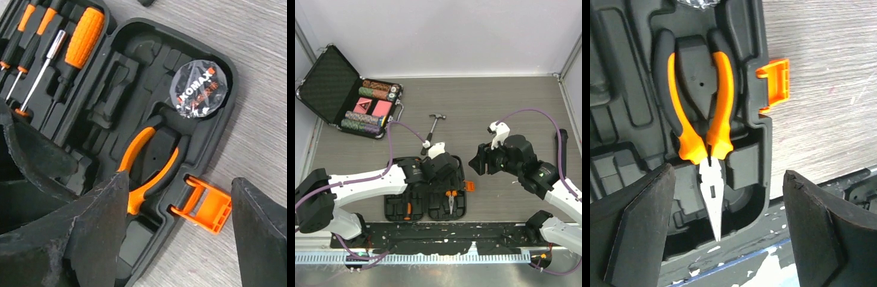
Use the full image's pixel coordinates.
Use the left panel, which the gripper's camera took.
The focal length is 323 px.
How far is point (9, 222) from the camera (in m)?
0.173
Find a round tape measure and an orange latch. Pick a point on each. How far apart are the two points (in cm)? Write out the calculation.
Round tape measure: at (200, 89), depth ~ 28.7 cm
Orange latch: at (204, 204), depth ~ 29.5 cm
Offset in the image plane ~ 10.4 cm
Depth offset = 29.5 - 28.7 = 0.8 cm
Distance = sqrt(offset in the image plane**2 + depth offset**2) = sqrt(10.4**2 + 0.8**2) = 10.4 cm
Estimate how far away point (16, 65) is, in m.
0.373
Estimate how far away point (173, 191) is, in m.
0.283
